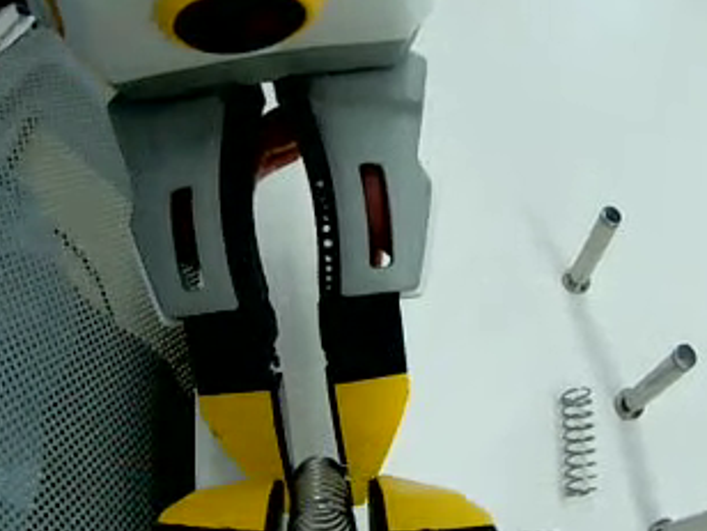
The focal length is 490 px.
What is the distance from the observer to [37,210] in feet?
0.738

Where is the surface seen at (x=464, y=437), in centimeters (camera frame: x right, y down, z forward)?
(5.3, 8.2, 21.6)

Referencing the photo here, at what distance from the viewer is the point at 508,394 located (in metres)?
0.227

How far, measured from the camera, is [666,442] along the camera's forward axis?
0.664 feet

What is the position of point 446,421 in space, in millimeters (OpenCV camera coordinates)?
(45, 75, 221)

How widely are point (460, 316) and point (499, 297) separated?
0.026 m

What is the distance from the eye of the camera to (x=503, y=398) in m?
0.226

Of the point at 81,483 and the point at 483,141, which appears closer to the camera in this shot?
the point at 81,483

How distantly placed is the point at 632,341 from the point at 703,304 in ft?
0.222

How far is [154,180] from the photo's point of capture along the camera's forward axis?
0.119 meters

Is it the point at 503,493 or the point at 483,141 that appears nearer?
the point at 503,493

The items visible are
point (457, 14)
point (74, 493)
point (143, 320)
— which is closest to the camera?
point (74, 493)

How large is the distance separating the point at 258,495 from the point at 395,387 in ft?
0.157

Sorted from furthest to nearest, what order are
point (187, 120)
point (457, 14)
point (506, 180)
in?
1. point (457, 14)
2. point (506, 180)
3. point (187, 120)

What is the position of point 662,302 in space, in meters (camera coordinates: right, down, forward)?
(0.188, 0.023, 0.251)

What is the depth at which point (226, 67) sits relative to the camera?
0.100m

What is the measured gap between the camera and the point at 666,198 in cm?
29.9

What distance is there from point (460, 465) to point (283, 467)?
0.360 ft

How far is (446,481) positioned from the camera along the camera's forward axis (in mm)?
204

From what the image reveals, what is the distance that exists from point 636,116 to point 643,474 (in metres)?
0.299

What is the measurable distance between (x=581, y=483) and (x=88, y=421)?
0.805 feet

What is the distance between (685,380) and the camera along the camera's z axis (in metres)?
0.221

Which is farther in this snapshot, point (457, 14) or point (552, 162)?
point (457, 14)
